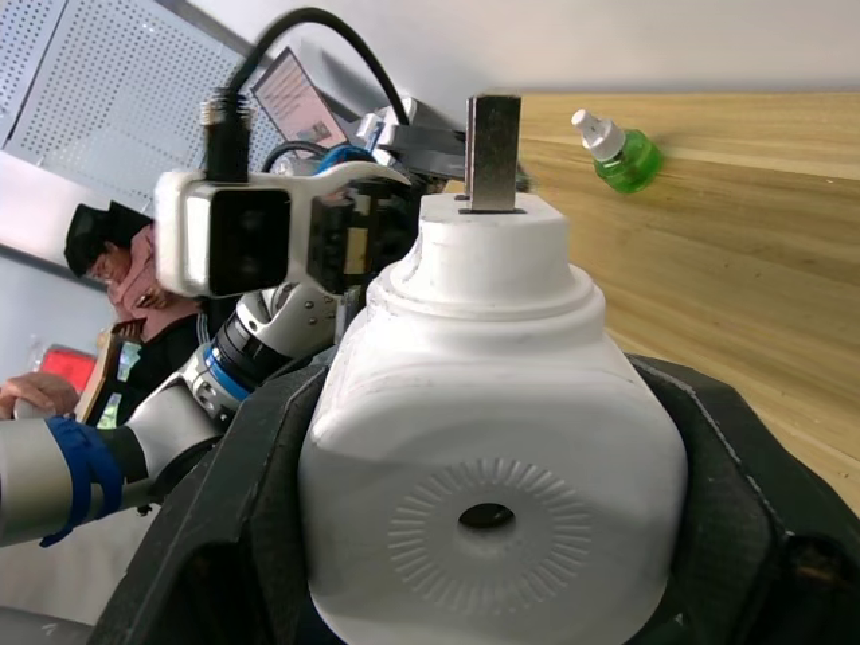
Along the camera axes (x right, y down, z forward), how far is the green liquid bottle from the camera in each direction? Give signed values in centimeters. [15.5, -12.4, 41.4]
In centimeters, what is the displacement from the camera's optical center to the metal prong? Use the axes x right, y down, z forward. [0.9, -2.9, 7.5]
